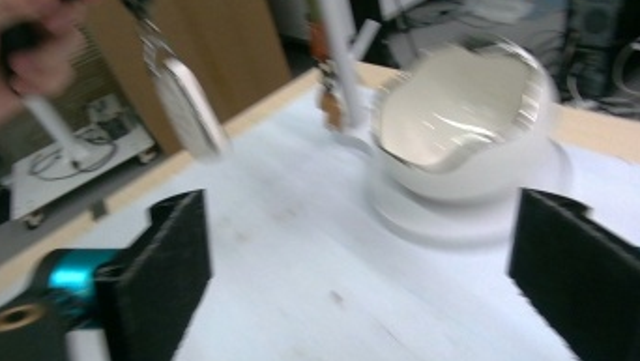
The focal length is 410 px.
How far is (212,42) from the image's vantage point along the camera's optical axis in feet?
5.733

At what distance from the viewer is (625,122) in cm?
39.4

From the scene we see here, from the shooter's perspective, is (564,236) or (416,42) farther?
(416,42)

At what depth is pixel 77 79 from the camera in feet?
7.165

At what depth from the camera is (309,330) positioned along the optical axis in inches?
11.40

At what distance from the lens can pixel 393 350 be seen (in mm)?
261

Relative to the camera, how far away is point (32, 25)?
25.0 centimetres

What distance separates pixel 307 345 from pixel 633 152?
32.3cm

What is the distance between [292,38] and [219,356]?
2.382 m

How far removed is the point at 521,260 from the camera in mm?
96

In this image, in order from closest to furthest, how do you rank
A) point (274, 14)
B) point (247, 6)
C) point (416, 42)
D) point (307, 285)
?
point (307, 285) → point (247, 6) → point (416, 42) → point (274, 14)

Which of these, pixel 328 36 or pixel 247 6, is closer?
pixel 328 36

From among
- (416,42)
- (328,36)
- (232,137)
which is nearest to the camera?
(328,36)

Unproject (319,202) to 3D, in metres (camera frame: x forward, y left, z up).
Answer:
(0.397, 0.001, -0.022)

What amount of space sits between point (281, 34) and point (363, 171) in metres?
2.291

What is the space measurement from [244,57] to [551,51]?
52.75 inches

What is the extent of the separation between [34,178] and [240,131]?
206.2 centimetres

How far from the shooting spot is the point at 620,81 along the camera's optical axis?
4.541 ft

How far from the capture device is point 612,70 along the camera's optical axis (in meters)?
1.355

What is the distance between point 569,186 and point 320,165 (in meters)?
0.232

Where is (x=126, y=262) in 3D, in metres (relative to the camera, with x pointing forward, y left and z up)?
(0.069, 0.033, -0.014)

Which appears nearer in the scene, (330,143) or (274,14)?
(330,143)

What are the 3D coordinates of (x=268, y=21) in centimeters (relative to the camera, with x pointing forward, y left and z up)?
(186.3, 23.2, 71.7)
